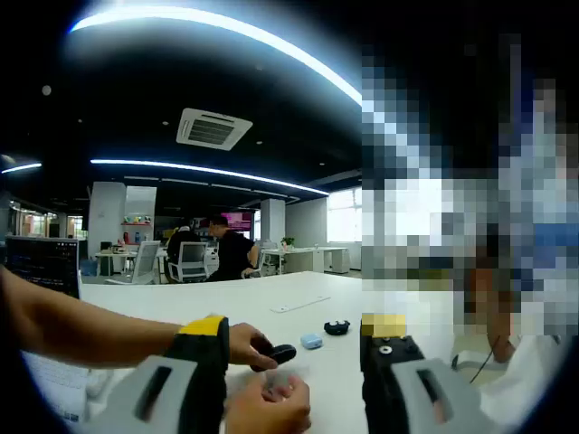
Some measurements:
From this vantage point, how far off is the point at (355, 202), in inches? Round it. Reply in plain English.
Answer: From the lens, the point at (355, 202) is about 209in away.
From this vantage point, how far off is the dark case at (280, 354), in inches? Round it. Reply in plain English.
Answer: From the lens, the dark case at (280, 354) is about 12in away.
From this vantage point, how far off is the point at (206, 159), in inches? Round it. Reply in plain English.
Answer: From the lens, the point at (206, 159) is about 133in away.
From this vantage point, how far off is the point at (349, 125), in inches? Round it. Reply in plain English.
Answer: From the lens, the point at (349, 125) is about 98in away.
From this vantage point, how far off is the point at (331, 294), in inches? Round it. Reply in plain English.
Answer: From the lens, the point at (331, 294) is about 35in away.
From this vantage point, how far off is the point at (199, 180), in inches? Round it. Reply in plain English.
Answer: From the lens, the point at (199, 180) is about 183in away.
